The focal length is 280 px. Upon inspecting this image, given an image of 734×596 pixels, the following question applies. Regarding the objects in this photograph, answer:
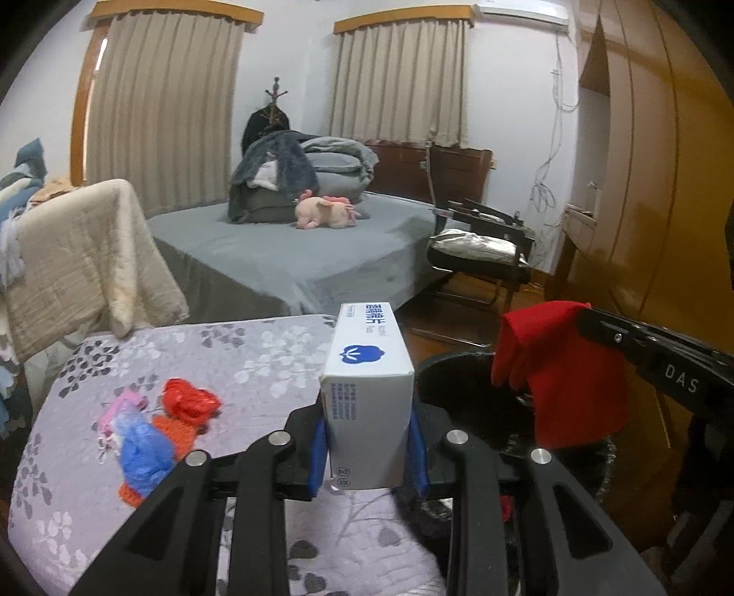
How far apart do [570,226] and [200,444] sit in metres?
2.130

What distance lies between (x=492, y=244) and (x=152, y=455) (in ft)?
4.443

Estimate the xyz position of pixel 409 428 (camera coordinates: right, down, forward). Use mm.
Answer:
(15, 40, 91)

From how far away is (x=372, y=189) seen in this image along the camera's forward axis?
260.1 centimetres

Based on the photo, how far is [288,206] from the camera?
137.2 centimetres

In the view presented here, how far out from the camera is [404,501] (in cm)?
22.0

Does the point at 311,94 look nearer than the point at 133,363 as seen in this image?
No

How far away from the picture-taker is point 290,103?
2.451m

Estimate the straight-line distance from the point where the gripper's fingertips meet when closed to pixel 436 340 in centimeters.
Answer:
127.5

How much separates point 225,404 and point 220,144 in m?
2.752

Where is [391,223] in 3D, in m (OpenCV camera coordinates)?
(0.136, -0.493, 1.491)

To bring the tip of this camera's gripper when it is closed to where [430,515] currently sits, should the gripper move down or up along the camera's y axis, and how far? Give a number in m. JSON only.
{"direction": "down", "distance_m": 0.144}

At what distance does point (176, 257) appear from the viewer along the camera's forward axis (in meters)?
1.070

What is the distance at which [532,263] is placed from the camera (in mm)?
2104

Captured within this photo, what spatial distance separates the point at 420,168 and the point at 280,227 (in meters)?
1.597

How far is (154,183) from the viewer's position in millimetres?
1693

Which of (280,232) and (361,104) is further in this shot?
(361,104)

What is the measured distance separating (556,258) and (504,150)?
1003mm

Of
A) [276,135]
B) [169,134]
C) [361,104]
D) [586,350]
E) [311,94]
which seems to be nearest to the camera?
[586,350]

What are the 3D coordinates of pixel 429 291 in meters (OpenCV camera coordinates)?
(0.397, -0.132, 1.763)

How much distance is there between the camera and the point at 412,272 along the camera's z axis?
134.8 cm

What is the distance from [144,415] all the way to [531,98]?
2.876m

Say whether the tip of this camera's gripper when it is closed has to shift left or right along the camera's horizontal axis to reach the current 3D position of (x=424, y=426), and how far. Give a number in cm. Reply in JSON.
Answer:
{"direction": "right", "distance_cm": 1.9}

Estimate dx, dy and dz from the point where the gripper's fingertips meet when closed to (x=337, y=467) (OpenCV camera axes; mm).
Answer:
(-11, 24, -36)

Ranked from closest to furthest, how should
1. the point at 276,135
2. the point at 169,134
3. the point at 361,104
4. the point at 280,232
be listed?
the point at 280,232, the point at 276,135, the point at 169,134, the point at 361,104

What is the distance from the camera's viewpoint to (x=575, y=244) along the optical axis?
124.7 cm

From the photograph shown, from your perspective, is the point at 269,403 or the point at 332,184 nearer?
the point at 269,403
